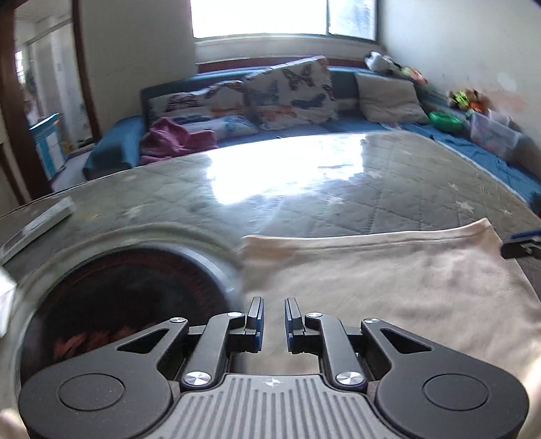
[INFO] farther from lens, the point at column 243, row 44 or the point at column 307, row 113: The point at column 243, row 44
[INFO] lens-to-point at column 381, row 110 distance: 5.6 ft
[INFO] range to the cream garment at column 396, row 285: 0.6 ft
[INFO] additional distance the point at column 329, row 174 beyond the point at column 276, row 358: 0.7 ft
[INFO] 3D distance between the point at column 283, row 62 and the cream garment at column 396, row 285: 7.4 ft
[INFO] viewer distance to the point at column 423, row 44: 5.8 ft
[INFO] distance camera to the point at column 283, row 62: 6.4 ft
